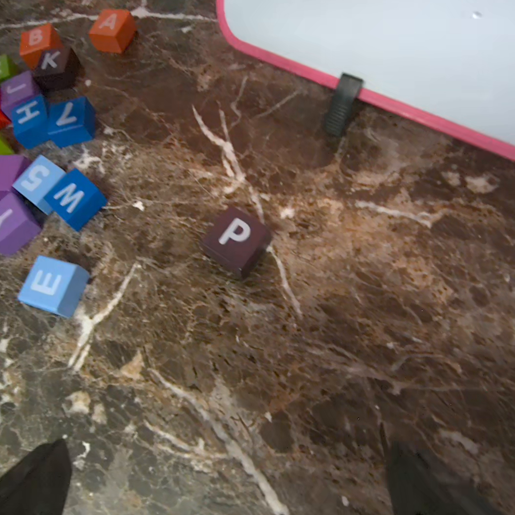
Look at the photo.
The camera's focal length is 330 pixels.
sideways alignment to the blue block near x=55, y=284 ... 0.102 meters left
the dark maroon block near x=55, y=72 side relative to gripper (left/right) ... left
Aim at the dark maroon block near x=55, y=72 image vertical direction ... up
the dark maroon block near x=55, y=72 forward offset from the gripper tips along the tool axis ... 0.251 meters
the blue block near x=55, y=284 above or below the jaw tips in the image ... above
